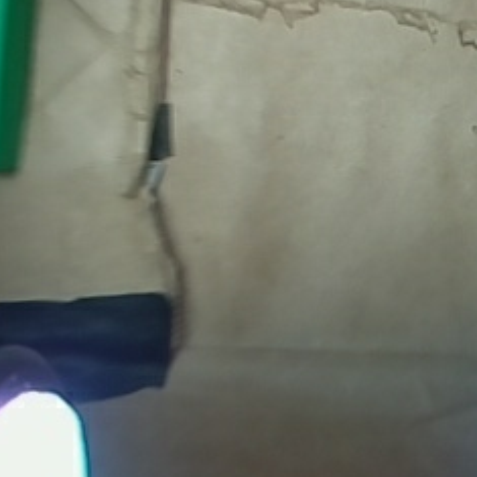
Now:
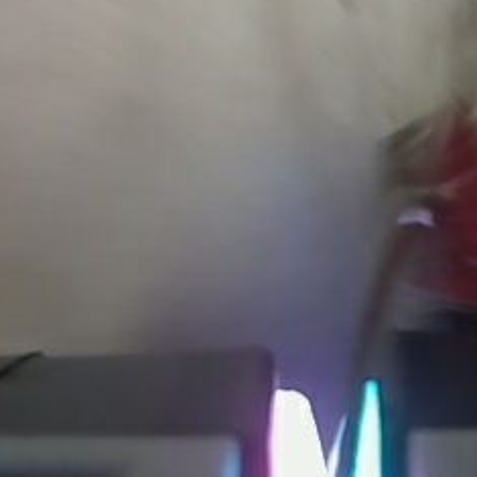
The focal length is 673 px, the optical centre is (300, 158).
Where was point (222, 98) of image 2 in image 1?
[412, 175]
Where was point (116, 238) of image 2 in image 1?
[350, 238]
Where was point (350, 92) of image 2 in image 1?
[475, 179]
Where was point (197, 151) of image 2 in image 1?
[396, 200]
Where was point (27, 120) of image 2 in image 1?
[317, 175]
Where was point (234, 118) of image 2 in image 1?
[417, 186]
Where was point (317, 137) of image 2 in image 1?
[456, 199]
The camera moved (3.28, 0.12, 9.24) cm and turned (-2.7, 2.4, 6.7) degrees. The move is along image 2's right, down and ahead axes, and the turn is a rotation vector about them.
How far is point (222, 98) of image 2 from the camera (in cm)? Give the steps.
In image 1: (412, 175)
Lens distortion: small
Corrected for the turn = (412, 175) rotated by (2.7, -2.4, -6.7) degrees = (383, 132)
Disparity in x = 383 - 222 = 161 px
Pixels from centre = 383 - 300 = 83 px
Depth = (focal length * move right - pixels from centre * move ahead) / disparity = (673 * 3.28 - 83 * 9.24) / 161 = (2207.44 - 766.92) / 161 = 1440.52 / 161 = 8.9 cm
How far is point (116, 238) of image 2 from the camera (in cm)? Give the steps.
In image 1: (350, 238)
Lens distortion: small
Corrected for the turn = (350, 238) rotated by (2.7, -2.4, -6.7) degrees = (329, 201)
Disparity in x = 329 - 116 = 213 px
Pixels from centre = 329 - 300 = 29 px
Depth = (focal length * move right - pixels from centre * move ahead) / disparity = (673 * 3.28 - 29 * 9.24) / 213 = (2207.44 - 267.96) / 213 = 1939.48 / 213 = 9.1 cm
